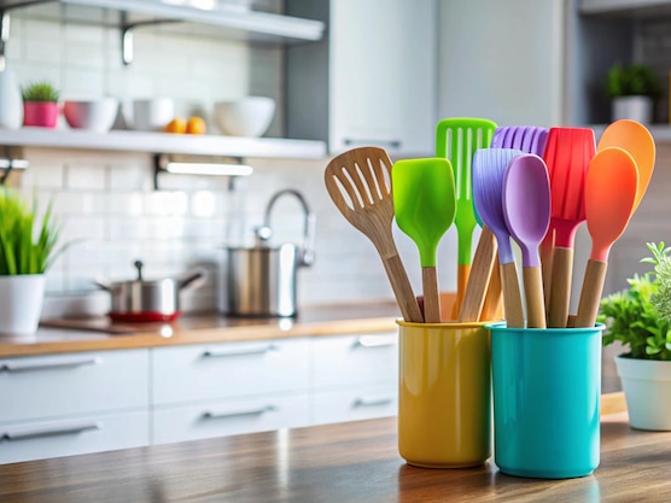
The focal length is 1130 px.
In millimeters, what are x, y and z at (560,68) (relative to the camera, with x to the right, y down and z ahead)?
(917, -747, 4586)

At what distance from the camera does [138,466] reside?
5.25ft

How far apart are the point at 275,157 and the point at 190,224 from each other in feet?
1.44

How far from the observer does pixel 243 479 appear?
1519 mm

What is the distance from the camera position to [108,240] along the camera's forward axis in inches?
167

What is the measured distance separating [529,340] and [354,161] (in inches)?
13.8

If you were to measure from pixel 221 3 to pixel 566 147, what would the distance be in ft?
10.2

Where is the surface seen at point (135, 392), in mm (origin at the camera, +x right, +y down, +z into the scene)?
(-622, 440, 3524)

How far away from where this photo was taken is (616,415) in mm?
2058

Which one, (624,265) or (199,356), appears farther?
(624,265)

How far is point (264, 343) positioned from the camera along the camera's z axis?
3833 millimetres

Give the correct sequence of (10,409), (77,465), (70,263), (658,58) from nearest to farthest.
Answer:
1. (77,465)
2. (10,409)
3. (70,263)
4. (658,58)

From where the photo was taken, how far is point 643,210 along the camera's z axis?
4.85 meters

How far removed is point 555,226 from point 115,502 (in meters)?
0.71

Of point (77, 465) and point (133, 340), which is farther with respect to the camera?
point (133, 340)

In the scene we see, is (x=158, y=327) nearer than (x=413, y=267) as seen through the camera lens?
Yes

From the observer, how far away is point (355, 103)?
4.57 meters

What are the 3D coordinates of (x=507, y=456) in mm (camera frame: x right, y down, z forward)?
(236, 282, 1549)

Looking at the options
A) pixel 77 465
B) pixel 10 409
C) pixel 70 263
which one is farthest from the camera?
pixel 70 263

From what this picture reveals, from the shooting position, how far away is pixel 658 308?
65.9 inches

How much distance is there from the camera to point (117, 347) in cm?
346

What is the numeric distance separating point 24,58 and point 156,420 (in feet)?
4.58

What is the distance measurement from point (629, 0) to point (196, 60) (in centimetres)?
174
